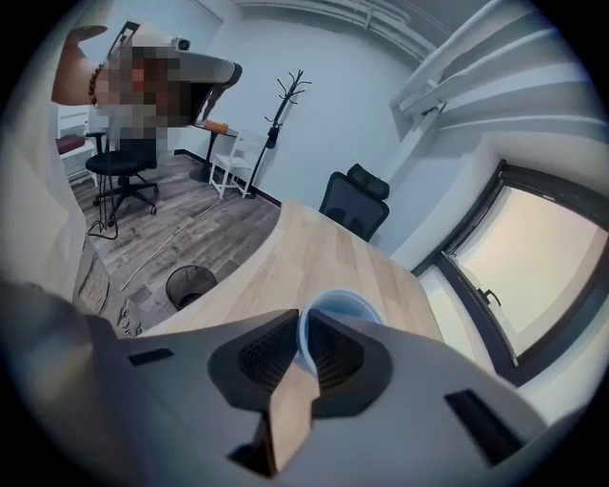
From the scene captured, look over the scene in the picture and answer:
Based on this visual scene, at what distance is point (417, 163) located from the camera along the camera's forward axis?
1.164m

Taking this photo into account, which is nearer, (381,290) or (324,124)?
(381,290)

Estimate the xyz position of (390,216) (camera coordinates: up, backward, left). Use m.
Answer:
(0.210, -1.233, -0.817)

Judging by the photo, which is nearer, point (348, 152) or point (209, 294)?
point (209, 294)

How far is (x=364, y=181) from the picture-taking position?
1001 millimetres

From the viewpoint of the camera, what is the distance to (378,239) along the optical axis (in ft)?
4.048

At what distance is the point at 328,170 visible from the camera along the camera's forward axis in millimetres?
1763

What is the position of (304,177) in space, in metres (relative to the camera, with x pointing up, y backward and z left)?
(0.834, -1.865, 0.005)

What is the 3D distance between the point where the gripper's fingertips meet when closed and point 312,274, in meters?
0.194

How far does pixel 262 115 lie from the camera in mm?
1460

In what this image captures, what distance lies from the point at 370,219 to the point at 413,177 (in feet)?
2.422

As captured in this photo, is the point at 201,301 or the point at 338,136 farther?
the point at 338,136

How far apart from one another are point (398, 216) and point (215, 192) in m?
2.034

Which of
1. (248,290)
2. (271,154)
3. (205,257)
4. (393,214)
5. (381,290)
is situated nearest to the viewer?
(248,290)

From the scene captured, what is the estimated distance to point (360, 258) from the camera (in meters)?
0.477

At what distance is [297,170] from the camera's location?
183.5 cm

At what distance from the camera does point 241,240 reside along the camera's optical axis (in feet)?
4.205

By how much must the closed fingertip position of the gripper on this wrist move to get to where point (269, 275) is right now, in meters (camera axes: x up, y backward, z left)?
(-0.011, -0.135, 0.053)

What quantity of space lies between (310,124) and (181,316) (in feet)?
6.702

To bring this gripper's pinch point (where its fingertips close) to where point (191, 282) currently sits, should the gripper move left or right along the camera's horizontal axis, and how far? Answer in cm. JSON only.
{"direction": "left", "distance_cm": 72.3}

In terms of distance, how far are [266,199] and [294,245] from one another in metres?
1.956

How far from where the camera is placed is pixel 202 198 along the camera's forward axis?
4.563ft

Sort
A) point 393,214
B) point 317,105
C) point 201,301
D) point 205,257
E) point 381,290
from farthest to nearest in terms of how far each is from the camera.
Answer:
point 317,105 → point 393,214 → point 205,257 → point 381,290 → point 201,301

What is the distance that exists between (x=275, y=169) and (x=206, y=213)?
109.4cm

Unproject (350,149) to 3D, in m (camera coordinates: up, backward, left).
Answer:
(1.108, -1.578, -0.577)

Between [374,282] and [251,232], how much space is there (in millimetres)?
1299

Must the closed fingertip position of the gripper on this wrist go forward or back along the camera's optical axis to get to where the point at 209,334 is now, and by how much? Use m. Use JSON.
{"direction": "back", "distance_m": 0.048}
